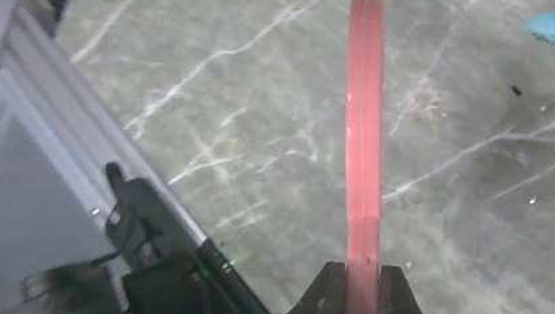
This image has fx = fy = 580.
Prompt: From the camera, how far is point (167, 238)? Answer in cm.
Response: Depth: 47.7 cm.

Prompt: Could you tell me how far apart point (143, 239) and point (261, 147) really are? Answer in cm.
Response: My estimate is 14.0 cm.

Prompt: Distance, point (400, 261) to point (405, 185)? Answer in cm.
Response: Best guess: 4.9 cm.

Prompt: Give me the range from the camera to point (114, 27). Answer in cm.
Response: Maybe 49.7 cm.

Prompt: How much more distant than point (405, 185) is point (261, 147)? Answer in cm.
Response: My estimate is 7.0 cm.

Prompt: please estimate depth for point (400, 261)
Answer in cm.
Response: About 35.4 cm.

